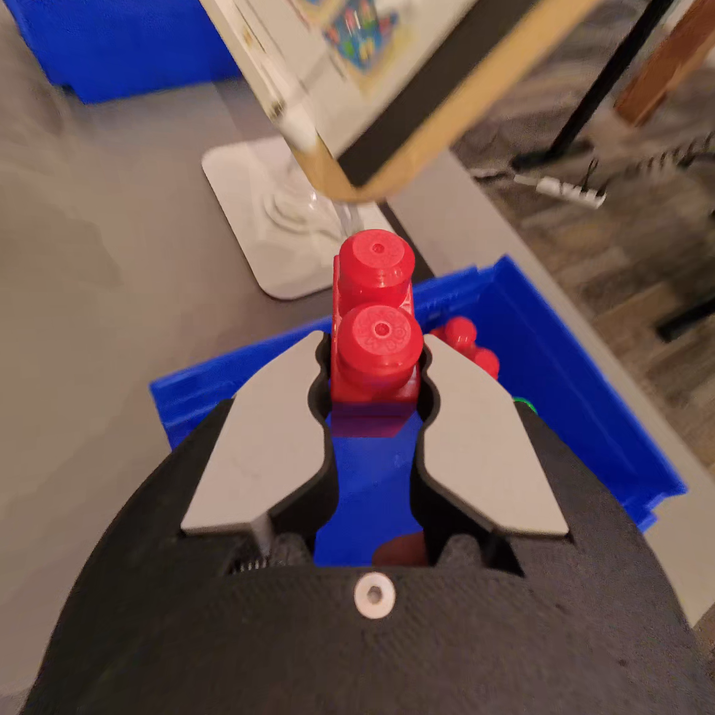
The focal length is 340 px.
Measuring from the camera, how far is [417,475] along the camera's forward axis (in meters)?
0.074

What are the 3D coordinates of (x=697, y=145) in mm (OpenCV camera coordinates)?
(2094, -1298, 1979)

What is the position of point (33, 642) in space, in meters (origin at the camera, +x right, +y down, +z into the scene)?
(-0.208, 0.184, 0.230)

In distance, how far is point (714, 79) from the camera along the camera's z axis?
235.5cm

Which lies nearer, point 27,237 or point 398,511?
point 398,511

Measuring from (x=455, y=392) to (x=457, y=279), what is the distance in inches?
7.68

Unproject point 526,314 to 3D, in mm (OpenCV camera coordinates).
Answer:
(144, -36, 280)

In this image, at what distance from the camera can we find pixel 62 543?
0.828ft

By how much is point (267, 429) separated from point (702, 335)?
6.606 ft

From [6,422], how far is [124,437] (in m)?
0.086

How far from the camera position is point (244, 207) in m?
0.387

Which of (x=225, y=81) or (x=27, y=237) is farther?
(x=225, y=81)

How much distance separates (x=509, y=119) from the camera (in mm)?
1822

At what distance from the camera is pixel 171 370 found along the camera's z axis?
0.310 meters

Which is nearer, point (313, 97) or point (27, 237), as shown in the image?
point (313, 97)

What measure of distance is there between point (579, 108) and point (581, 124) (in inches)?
2.94

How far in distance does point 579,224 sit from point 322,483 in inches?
77.07

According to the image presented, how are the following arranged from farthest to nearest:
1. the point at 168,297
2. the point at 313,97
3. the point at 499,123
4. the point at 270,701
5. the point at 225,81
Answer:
the point at 499,123 → the point at 225,81 → the point at 168,297 → the point at 313,97 → the point at 270,701

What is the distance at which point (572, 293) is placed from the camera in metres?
1.396

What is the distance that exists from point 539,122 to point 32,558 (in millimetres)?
2488

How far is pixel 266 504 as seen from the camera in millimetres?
67

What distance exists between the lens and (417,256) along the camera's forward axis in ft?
1.295

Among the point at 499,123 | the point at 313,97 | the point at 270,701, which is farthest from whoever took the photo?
the point at 499,123
